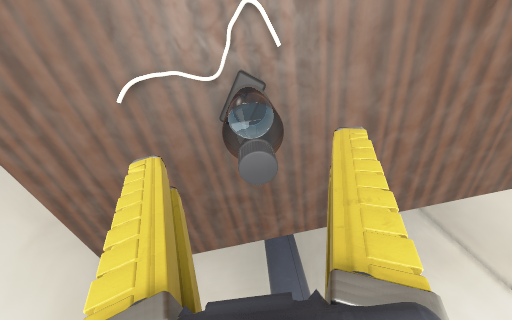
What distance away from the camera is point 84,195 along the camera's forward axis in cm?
42.1

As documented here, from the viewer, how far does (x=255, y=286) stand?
1.243 m

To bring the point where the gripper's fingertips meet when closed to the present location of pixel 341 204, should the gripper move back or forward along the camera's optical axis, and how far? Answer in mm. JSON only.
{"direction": "back", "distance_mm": 71}

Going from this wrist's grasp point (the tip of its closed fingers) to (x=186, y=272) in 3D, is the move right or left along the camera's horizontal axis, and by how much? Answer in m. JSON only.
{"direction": "left", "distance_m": 0.030}

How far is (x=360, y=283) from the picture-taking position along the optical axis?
0.163ft

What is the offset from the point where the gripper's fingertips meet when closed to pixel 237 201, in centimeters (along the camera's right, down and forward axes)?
(-4.1, 9.8, 31.3)

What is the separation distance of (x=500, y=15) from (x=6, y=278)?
72.94 inches

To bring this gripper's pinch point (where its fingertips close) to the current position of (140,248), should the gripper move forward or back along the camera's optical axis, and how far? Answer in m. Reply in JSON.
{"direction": "back", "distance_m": 0.076}

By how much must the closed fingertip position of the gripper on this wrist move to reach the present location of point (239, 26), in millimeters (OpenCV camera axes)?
(-21, -209, 142)

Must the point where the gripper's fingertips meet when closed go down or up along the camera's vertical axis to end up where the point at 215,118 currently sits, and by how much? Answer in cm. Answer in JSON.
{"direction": "up", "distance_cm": 8.3}

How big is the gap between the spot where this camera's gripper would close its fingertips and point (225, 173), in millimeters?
280

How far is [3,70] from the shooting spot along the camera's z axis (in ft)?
0.971

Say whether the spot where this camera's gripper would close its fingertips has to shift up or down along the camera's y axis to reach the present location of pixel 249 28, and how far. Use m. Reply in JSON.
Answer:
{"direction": "up", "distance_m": 0.208}

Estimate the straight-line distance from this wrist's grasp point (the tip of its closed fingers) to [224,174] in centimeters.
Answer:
28.2

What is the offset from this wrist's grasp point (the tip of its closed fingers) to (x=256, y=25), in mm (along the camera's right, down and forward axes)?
(5, -212, 143)

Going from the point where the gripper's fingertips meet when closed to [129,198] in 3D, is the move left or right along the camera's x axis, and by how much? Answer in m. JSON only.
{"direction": "left", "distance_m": 0.060}

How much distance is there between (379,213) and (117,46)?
1.291 ft

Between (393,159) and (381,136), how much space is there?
0.248 ft

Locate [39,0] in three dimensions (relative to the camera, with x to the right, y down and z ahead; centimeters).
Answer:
(-29.9, -22.0, 25.9)

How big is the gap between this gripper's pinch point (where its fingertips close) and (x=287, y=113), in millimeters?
242
